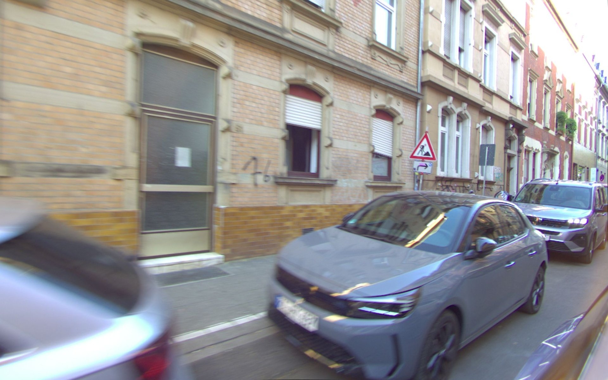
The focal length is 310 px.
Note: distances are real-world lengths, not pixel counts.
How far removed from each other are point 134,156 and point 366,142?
5.29 metres

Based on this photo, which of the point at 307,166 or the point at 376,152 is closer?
the point at 307,166

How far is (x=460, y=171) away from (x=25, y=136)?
1212cm

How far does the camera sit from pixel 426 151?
8736 mm

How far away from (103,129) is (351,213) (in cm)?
350

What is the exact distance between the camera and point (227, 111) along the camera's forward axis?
5.38m

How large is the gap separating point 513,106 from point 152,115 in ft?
53.7

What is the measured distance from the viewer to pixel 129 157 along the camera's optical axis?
4456mm

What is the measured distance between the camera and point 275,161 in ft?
19.9

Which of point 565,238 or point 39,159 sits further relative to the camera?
point 565,238

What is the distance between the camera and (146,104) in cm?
472

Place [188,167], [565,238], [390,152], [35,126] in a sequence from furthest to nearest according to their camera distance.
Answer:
1. [390,152]
2. [565,238]
3. [188,167]
4. [35,126]

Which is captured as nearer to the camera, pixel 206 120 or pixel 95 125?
pixel 95 125

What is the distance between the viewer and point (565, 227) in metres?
6.81

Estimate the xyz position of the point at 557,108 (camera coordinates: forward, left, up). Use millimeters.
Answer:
(20256, -16576, 4839)

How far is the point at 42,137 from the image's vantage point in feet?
12.7

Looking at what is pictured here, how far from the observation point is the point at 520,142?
616 inches

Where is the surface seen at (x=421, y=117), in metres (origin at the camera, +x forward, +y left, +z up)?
(9.10, -3.52, 1.91)

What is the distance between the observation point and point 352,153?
756 centimetres

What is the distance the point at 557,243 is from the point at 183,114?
26.5 feet

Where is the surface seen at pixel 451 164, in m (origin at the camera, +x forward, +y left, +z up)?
(10.87, -5.23, 0.72)

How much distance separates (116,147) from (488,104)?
13131 mm

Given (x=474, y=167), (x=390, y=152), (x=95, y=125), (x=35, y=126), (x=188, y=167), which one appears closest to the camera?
(x=35, y=126)
